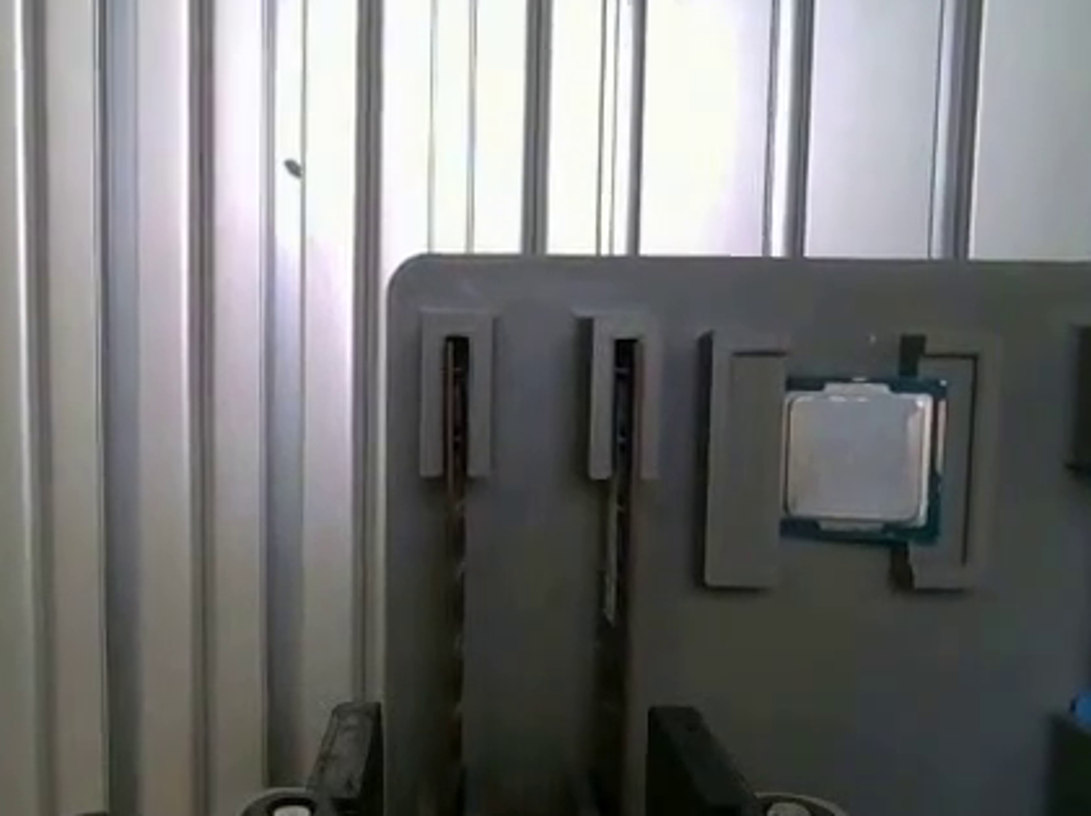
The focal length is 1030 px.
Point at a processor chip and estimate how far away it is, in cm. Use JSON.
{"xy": [864, 436], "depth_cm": 22.8}
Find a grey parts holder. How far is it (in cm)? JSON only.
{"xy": [887, 682], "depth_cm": 24.1}
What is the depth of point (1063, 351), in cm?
23.3
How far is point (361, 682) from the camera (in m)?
0.250
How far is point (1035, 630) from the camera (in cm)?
23.9
